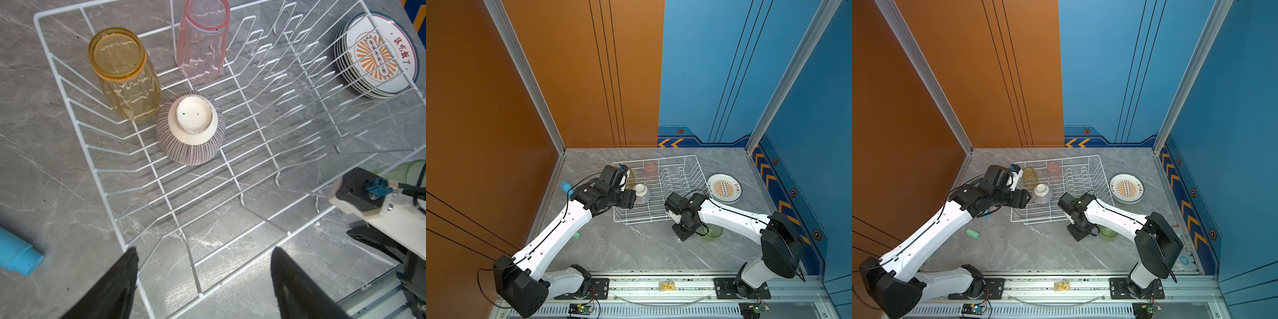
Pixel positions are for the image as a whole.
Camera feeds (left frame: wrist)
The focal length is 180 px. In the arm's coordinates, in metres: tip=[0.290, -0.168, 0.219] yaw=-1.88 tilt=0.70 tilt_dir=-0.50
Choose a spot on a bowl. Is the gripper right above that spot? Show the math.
Bowl: at (191, 130)
Spot straight below the gripper: (184, 218)
Error right in the picture ≈ 0.004 m
Error up in the picture ≈ 0.113 m
Picture right, in the arm's axes = (cos(yaw), sin(yaw)) = (cos(-1.88), sin(-1.88)) = (-0.304, -0.953)
Picture up, in the arm's axes = (-sin(yaw), cos(yaw)) = (0.953, -0.304)
Move = error right * picture right + error up * picture up = 0.004 * (-0.304, -0.953) + 0.113 * (0.953, -0.304) = (0.106, -0.038) m
New position = tip + move = (0.290, -0.168) + (0.106, -0.038) = (0.396, -0.206) m
Length of the move = sqrt(0.106^2 + (-0.038)^2) = 0.113 m
Lined up (within 0.02 m)? 0.113 >= 0.02, so no
